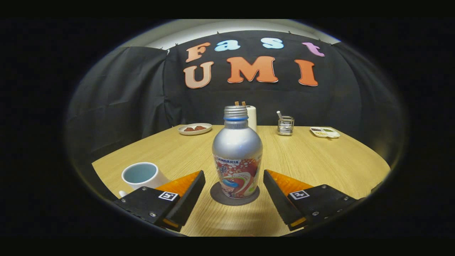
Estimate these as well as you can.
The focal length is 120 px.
(1) Do you think the dark round coaster at column 218, row 195 or the small metal holder at column 285, row 125 is closer to the camera?
Solution: the dark round coaster
(2) Say how far the white cup at column 142, row 175 is from the dark round coaster at column 218, row 195. Measure in m.
Solution: 0.172 m
(3) What is the depth value of the white roll at column 251, row 117 in m?
Solution: 0.548 m
(4) Compute the norm of the vector from the white tray at column 325, row 132 to the silver bottle at column 237, row 153. Measure in m.
Solution: 0.616 m
(5) Could you tell me whether the silver bottle at column 237, row 153 would fit into a gap 0.1 m wide? Return a boolean.
Solution: true
